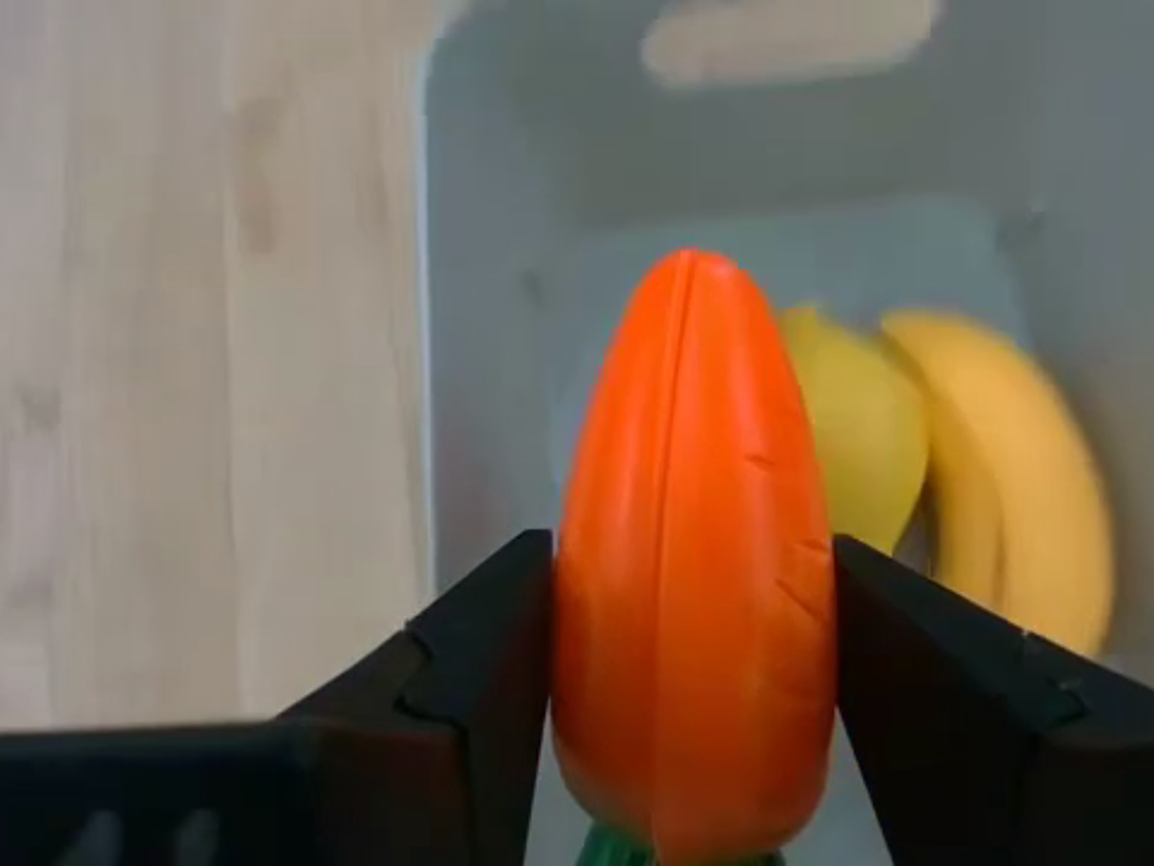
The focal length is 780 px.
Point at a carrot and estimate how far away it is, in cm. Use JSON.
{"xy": [696, 590], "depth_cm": 8.8}
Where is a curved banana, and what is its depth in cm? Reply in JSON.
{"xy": [998, 393], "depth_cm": 15.8}
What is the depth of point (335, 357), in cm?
20.7
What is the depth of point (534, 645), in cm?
8.5
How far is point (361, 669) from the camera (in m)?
0.07
